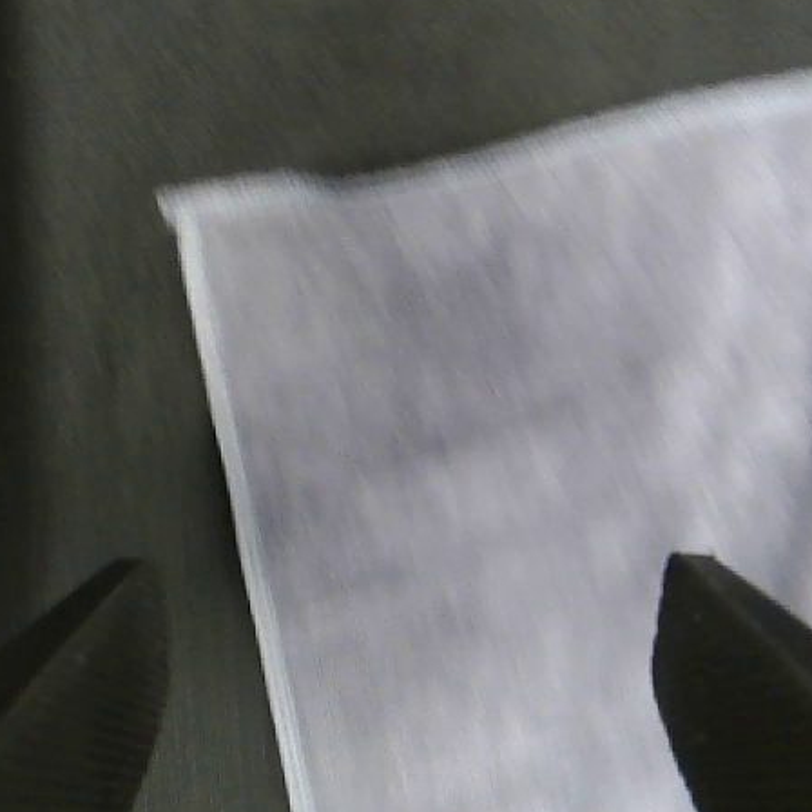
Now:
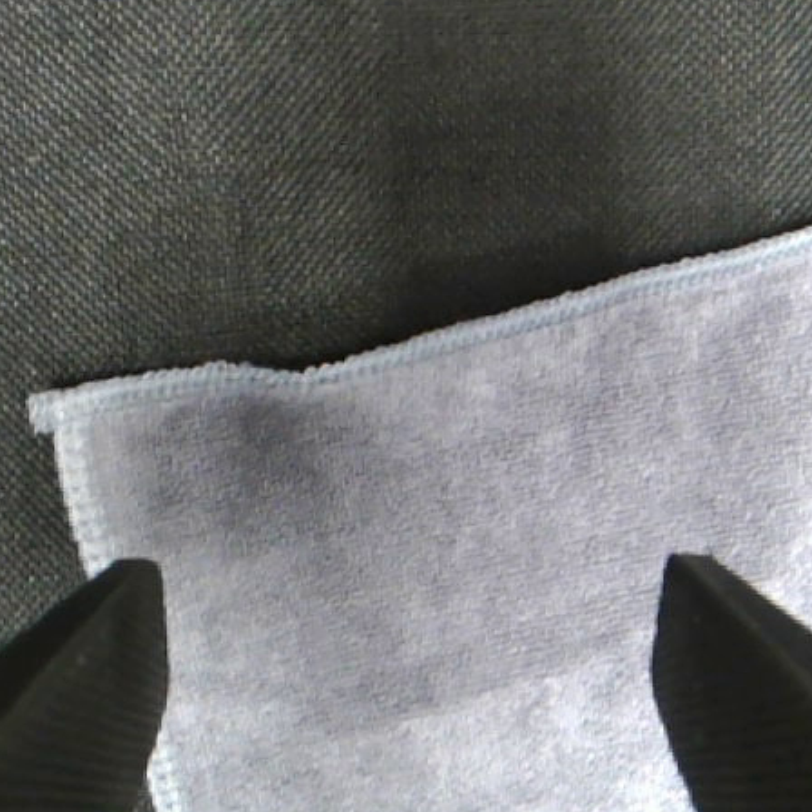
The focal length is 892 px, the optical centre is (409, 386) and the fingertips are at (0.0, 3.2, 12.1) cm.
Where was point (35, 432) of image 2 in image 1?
[159, 214]
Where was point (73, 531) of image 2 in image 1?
[189, 305]
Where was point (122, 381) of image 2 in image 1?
[219, 178]
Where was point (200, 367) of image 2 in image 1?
[272, 170]
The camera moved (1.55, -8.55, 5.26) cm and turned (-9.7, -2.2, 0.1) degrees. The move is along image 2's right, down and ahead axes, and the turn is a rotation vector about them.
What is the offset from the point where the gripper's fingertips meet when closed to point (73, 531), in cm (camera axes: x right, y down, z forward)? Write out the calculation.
In image 1: (189, 305)
Lens distortion: small
With the camera's turn undone = (189, 305) rotated by (9.7, 2.2, -0.1) degrees = (219, 151)
Shift in y = 151 - 531 = -380 px
Pixels from centre = 151 - 386 = -235 px
Depth = (focal length * move down - pixels from centre * move ahead) / shift = (892 * (-8.55) - (-235) * 5.26) / (-380) = (-7626.6 - (-1236.1)) / (-380) = -6390.5 / (-380) = 16.8 cm
Right of the camera = (x - centre x) * depth / focal length = (73 - 409) * 16.8 / 892 = -6.3 cm
Down from the camera = (y - centre y) * depth / focal length = (531 - 386) * 16.8 / 892 = 2.7 cm
From the fingertips = (right, down, depth) - fingertips = (-6.3, 2.7, 16.8) - (0.0, 3.2, 12.1) = (-6.3, -0.5, 4.7) cm
Between the fingers? no
